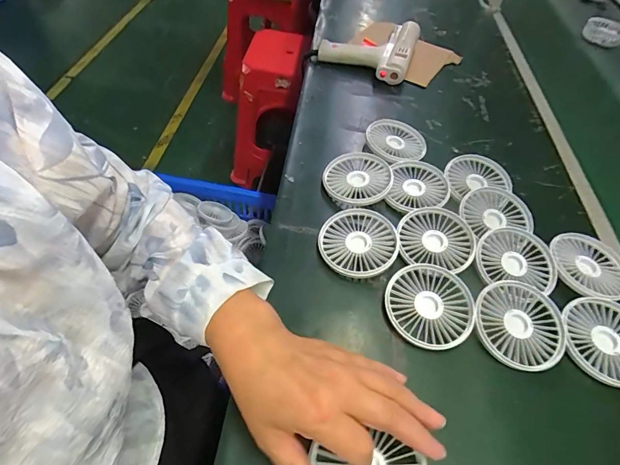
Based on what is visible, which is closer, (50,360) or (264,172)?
(50,360)

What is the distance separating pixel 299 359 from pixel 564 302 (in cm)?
28.9

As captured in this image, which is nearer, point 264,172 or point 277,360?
point 277,360

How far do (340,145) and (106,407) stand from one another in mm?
408

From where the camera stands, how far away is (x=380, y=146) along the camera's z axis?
501 mm

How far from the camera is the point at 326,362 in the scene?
27.2 centimetres

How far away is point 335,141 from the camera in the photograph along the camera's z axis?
1.720 feet

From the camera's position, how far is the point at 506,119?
0.581 m

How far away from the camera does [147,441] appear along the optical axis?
34.9 centimetres

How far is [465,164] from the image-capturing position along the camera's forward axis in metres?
0.491

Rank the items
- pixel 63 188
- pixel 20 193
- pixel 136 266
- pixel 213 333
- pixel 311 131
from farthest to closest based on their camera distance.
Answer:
1. pixel 311 131
2. pixel 136 266
3. pixel 213 333
4. pixel 63 188
5. pixel 20 193

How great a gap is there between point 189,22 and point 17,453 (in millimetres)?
2045

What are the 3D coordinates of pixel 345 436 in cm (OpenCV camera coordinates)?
(2.4, 13.8, 24.5)

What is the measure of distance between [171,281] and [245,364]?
95mm

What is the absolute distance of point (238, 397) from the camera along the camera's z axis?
10.50 inches

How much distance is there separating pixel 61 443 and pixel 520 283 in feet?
1.345

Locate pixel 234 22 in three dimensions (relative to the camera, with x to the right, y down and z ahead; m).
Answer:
(-0.302, -0.840, 1.447)

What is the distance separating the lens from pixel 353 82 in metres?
0.619

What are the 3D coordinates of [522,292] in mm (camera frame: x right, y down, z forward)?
(222, 62, 378)

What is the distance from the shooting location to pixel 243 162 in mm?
1293

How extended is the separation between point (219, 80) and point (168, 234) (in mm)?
1487

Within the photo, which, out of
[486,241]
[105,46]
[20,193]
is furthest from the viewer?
[105,46]
